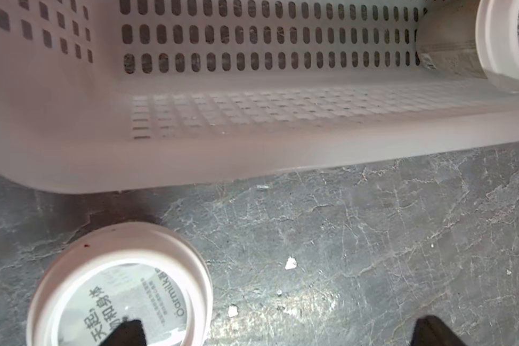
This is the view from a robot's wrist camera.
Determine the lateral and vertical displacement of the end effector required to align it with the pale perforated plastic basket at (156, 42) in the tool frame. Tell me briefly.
73 mm left and 36 mm up.
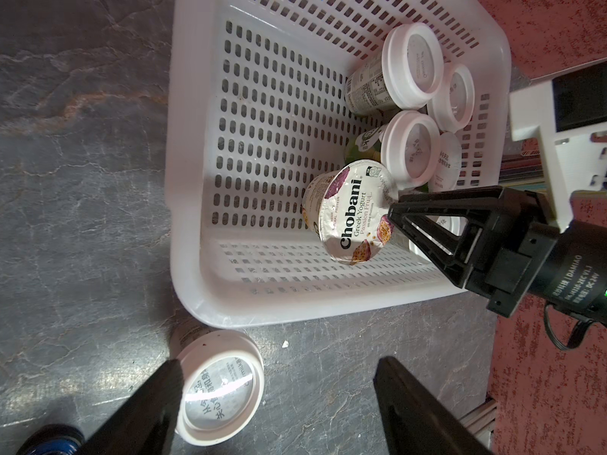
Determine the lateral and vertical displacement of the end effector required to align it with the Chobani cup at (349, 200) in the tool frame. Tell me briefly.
65 mm right and 1 mm up.
